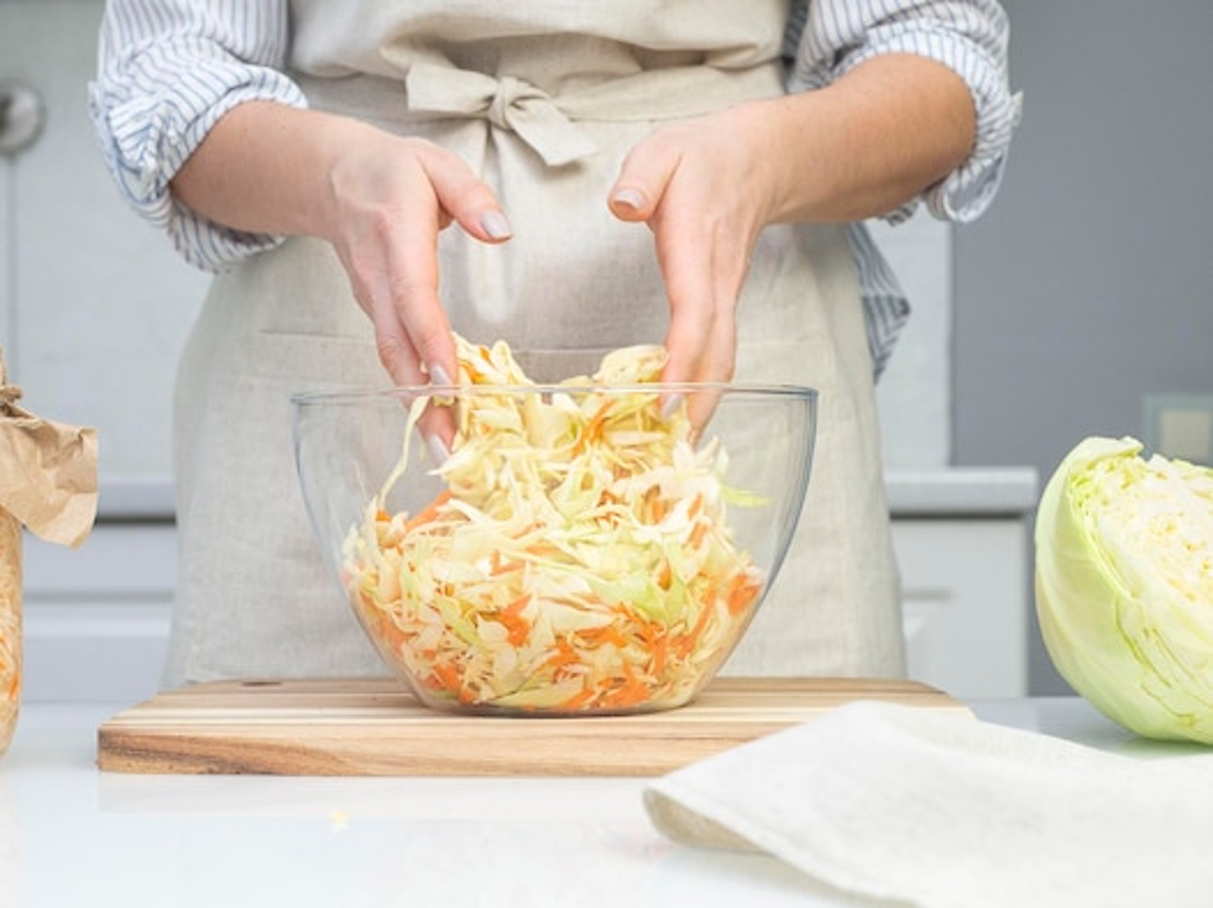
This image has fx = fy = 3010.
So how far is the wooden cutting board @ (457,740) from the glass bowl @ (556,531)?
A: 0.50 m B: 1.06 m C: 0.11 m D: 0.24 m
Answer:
C
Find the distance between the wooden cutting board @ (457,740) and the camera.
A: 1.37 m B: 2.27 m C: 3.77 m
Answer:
A
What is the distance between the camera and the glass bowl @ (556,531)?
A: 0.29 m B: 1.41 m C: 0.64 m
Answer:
B
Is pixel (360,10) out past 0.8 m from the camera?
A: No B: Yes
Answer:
B
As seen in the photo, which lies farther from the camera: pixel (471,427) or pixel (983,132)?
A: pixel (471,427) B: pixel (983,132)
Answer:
B
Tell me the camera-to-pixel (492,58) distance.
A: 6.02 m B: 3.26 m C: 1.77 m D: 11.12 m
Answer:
C
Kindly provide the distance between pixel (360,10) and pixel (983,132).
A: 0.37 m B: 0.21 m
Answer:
A
